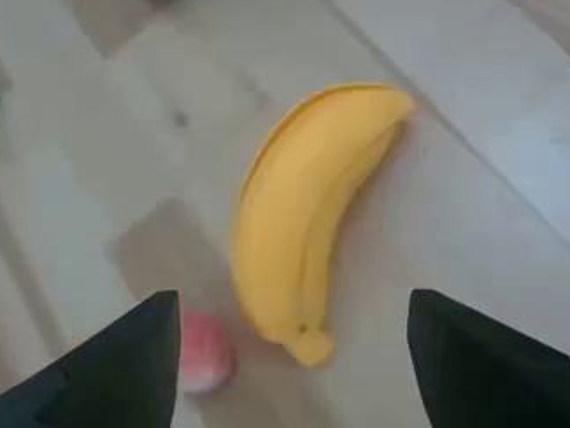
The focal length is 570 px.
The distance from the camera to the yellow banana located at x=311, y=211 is 0.180 metres.
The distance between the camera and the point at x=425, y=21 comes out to 0.216 metres.
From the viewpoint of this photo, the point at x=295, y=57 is 0.227 metres away.
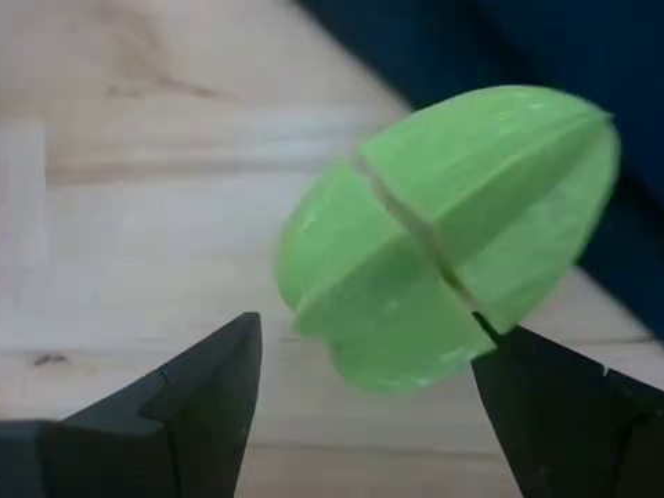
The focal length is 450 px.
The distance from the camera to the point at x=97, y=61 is 0.133 metres.
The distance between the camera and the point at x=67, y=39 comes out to 0.134 metres.
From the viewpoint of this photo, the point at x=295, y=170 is 0.127 metres away.
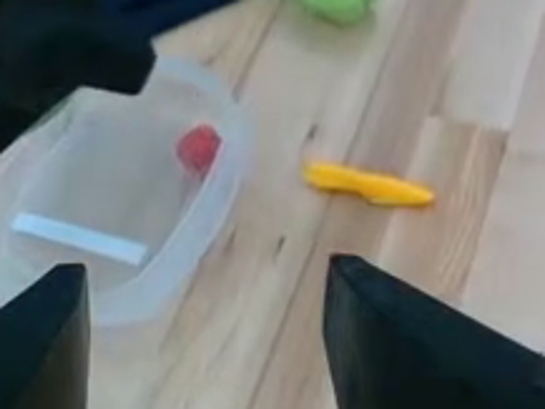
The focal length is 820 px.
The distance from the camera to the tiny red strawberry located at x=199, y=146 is 0.453 metres.
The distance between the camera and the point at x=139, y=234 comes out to 0.455 metres.
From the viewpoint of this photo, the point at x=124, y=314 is 0.404 metres away.
